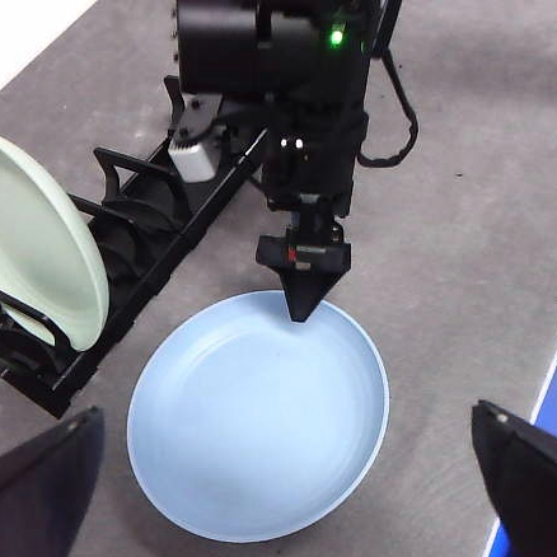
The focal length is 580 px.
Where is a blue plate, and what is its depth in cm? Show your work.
Position in the image: (254, 421)
Endpoints: (161, 513), (354, 320)
Span in the image = √((354 - 161)² + (513 - 320)²) = 273 px
Real span ≈ 19.8 cm
Depth = focal length × real span / span in the image = 580 × 19.8 / 273 = 42.1 cm
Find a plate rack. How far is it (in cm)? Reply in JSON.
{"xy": [151, 243], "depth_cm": 55.4}
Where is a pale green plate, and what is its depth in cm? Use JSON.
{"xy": [13, 230], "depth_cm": 49.0}
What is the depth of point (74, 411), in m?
0.493
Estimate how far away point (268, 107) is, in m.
0.346
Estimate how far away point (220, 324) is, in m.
0.489
